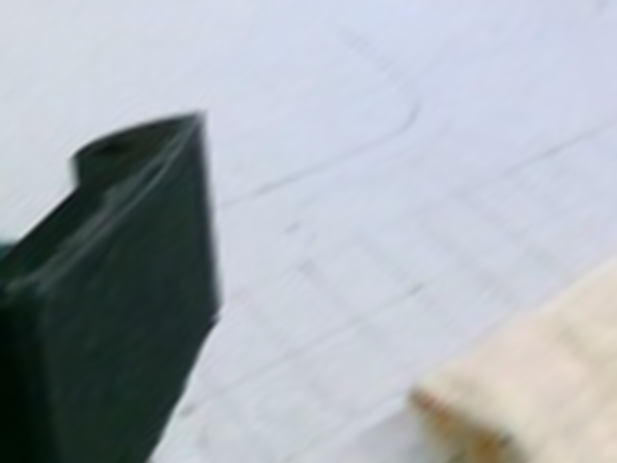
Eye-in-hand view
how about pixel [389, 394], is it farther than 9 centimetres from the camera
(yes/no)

yes

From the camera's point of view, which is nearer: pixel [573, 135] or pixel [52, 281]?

pixel [52, 281]

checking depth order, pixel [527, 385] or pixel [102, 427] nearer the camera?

pixel [102, 427]

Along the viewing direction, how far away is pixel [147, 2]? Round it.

36 centimetres

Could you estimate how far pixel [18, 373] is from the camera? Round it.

7 centimetres

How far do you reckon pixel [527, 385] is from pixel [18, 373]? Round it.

14 centimetres

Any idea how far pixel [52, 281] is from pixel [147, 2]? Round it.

30 centimetres

